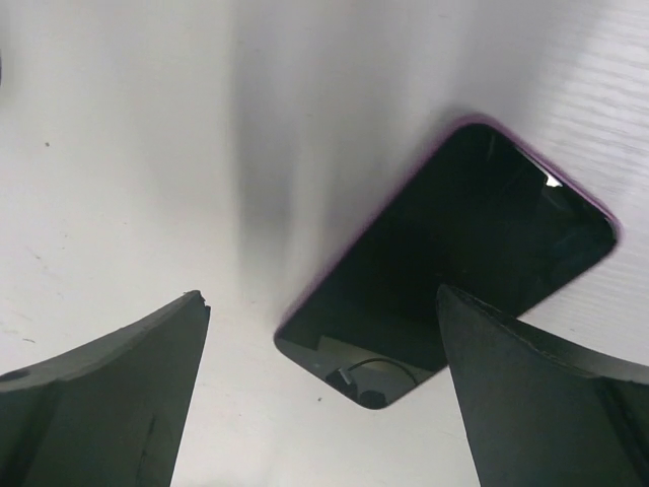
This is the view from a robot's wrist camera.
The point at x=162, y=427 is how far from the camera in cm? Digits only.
10.7
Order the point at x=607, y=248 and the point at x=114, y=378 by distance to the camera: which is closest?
point at x=114, y=378
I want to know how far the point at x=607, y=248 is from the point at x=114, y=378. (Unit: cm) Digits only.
15.3
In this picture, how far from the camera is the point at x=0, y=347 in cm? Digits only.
33.0
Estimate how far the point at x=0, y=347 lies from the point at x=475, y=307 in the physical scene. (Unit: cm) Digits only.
38.9
